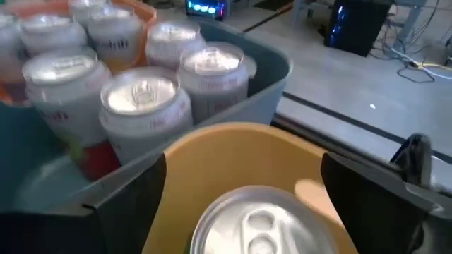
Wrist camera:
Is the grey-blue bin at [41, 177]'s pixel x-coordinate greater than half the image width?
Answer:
no
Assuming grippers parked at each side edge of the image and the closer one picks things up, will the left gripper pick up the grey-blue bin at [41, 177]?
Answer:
yes
